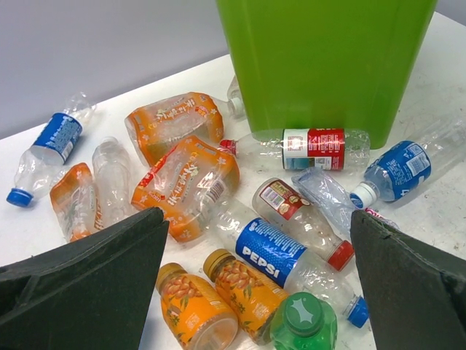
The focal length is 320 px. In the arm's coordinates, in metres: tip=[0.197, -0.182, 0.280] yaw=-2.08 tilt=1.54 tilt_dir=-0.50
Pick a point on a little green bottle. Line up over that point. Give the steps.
Little green bottle: pixel (302, 321)
Where the gripper would land: (278, 308)
Offset right in the picture ≈ 0.020 m
Offset up in the picture ≈ -0.021 m
Picture right, in the arm's axes = (cos(yaw), sin(yaw)) = (cos(-2.08), sin(-2.08)) = (-0.487, -0.873)
Picture up, in the arm's axes = (-sin(yaw), cos(yaw)) = (0.873, -0.487)
Move = offset right × picture right + offset up × picture up = 0.020 × (-0.487, -0.873) + (-0.021) × (0.873, -0.487) = (-0.028, -0.007) m
Target = tip + move = (0.197, -0.182) + (-0.028, -0.007) = (0.169, -0.189) m
Length of the move = √((-0.028)² + (-0.007)²) = 0.029 m
Lined up to begin with (within 0.02 m)? 0.029 ≥ 0.02, so no
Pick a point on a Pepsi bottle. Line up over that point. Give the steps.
Pepsi bottle: pixel (273, 251)
Where the gripper would land: (278, 308)
Offset right in the picture ≈ -0.009 m
Offset up in the picture ≈ 0.080 m
Picture right, in the arm's axes = (cos(yaw), sin(yaw)) = (cos(-2.08), sin(-2.08)) = (-0.487, -0.873)
Picture up, in the arm's axes = (-sin(yaw), cos(yaw)) = (0.873, -0.487)
Move = offset right × picture right + offset up × picture up = -0.009 × (-0.487, -0.873) + 0.080 × (0.873, -0.487) = (0.074, -0.031) m
Target = tip + move = (0.197, -0.182) + (0.074, -0.031) = (0.271, -0.213) m
Length of the move = √(0.074² + (-0.031)²) = 0.080 m
Lined up to begin with (within 0.02 m)? 0.080 ≥ 0.02, so no
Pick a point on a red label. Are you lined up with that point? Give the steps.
Red label: pixel (313, 148)
Where the gripper would land: (278, 308)
Offset right in the picture ≈ 0.049 m
Offset up in the picture ≈ 0.238 m
Picture right, in the arm's axes = (cos(yaw), sin(yaw)) = (cos(-2.08), sin(-2.08)) = (-0.487, -0.873)
Picture up, in the arm's axes = (-sin(yaw), cos(yaw)) = (0.873, -0.487)
Move = offset right × picture right + offset up × picture up = 0.049 × (-0.487, -0.873) + 0.238 × (0.873, -0.487) = (0.184, -0.159) m
Target = tip + move = (0.197, -0.182) + (0.184, -0.159) = (0.381, -0.341) m
Length of the move = √(0.184² + (-0.159)²) = 0.243 m
Lined up (within 0.02 m)? 0.243 ≥ 0.02, so no
